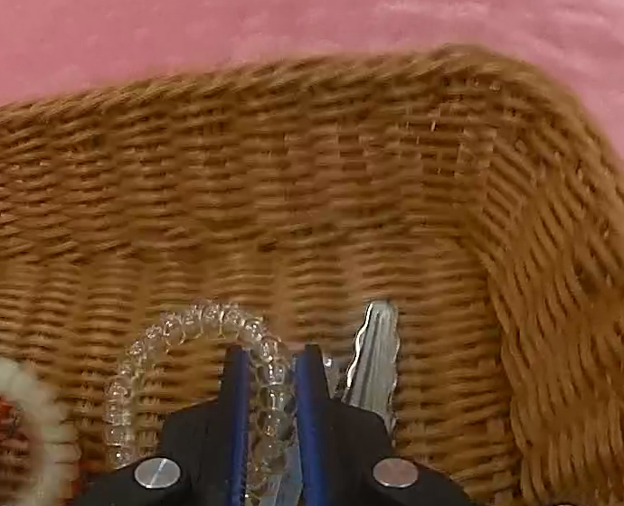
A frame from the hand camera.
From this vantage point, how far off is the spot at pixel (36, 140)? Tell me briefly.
Approximately 180 millimetres.
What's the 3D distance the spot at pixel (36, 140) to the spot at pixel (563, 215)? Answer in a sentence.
I get 174 millimetres.
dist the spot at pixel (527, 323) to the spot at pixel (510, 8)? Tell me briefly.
About 215 millimetres, straight-line.
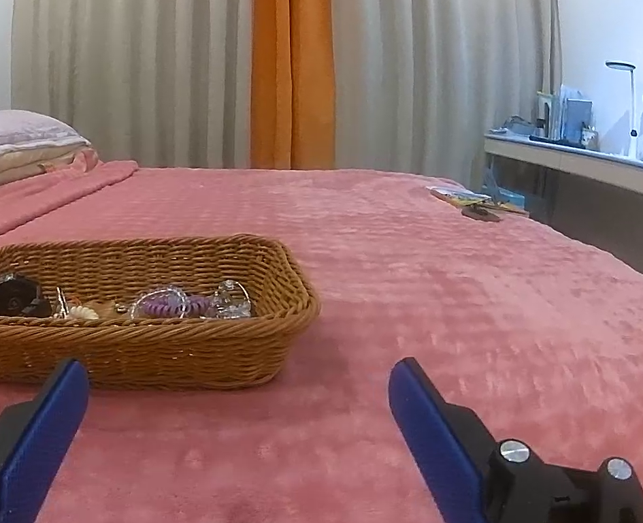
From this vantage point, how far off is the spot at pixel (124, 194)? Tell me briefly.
Approximately 937 millimetres.
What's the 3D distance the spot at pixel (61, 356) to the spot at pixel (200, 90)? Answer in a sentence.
I get 1958 millimetres.
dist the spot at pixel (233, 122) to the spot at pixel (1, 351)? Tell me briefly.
About 1925 millimetres, straight-line.
